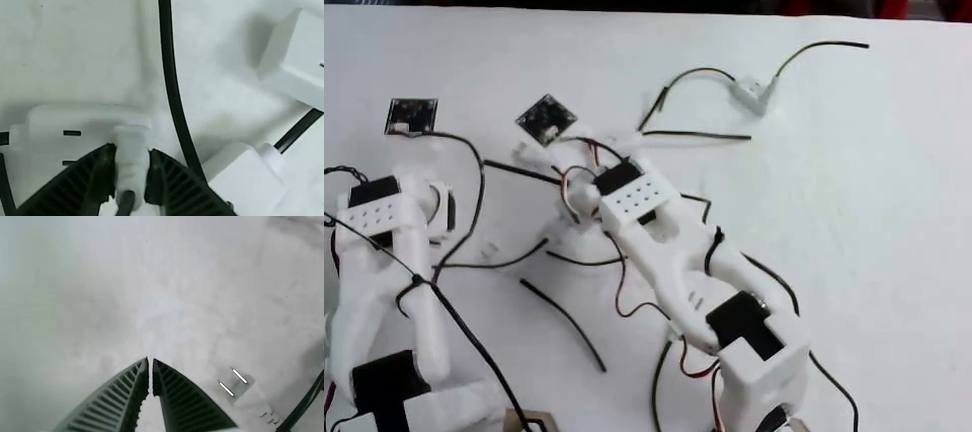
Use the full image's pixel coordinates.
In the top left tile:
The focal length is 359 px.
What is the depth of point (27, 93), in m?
0.158
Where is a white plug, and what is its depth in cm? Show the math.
Position in the image: (130, 144)
Endpoints: (116, 167), (148, 167)
Size in the image = 148 − 116 = 32 px
Actual size ≈ 1.1 cm
Depth = focal length × actual size ÷ size in the image = 359 × 1.1 ÷ 32 = 12.3 cm
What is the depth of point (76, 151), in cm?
15.1
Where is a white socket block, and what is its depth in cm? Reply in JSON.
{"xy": [56, 128], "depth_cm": 15.0}
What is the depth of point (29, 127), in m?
0.150
